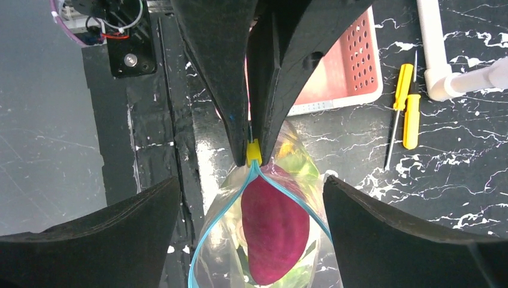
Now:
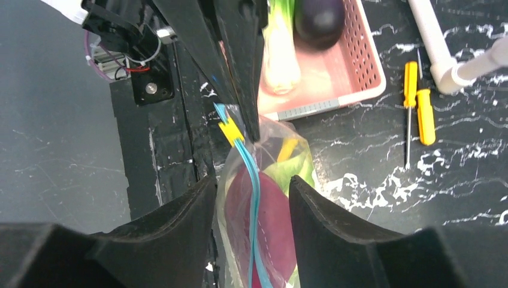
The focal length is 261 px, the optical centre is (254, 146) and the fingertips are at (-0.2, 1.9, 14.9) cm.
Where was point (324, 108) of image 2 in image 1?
[318, 109]
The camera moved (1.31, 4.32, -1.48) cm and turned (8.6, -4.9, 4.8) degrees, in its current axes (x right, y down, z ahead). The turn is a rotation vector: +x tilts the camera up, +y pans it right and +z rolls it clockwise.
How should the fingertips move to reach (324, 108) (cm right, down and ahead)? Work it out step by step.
Match in image 1: (318, 109)
Lens distortion: small
Corrected for the turn = (318, 109) rotated by (-8.6, 4.9, -4.8) degrees = (340, 142)
Parallax in y = 142 - 108 = 34 px
Pixels from centre = 142 - 146 = -4 px
Depth = (focal length * move down - pixels from centre * move ahead) / parallax = (261 * 4.32 - (-4) * (-1.48)) / 34 = (1127.52 - 5.92) / 34 = 1121.6 / 34 = 33.0 cm
Right of the camera = (x - centre x) * depth / focal length = (324 - 254) * 33.0 / 261 = 8.9 cm
Down from the camera = (y - centre y) * depth / focal length = (108 - 146) * 33.0 / 261 = -4.8 cm
Offset = (right, down, depth) - fingertips = (8.9, -4.8, 33.0) - (-0.2, 1.9, 14.9) = (9.1, -6.7, 18.1) cm
Would closing now pinch that exact spot? no
